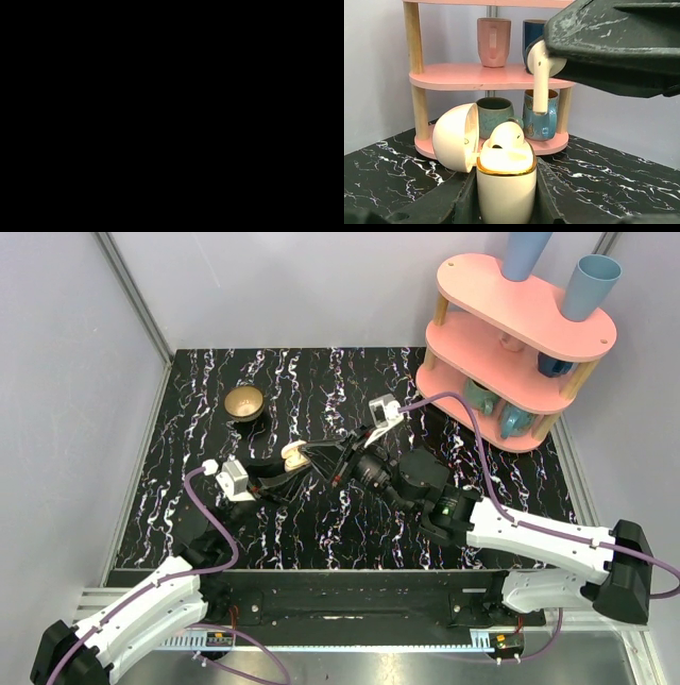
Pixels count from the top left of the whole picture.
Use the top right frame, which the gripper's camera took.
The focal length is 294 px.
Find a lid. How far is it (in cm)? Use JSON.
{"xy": [454, 138], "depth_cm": 9.9}
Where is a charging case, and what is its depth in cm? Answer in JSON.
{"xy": [507, 195], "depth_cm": 10.0}
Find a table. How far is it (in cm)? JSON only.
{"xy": [344, 178], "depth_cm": 61.3}
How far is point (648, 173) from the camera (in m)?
0.685
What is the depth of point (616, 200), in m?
0.590
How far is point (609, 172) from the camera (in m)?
0.683
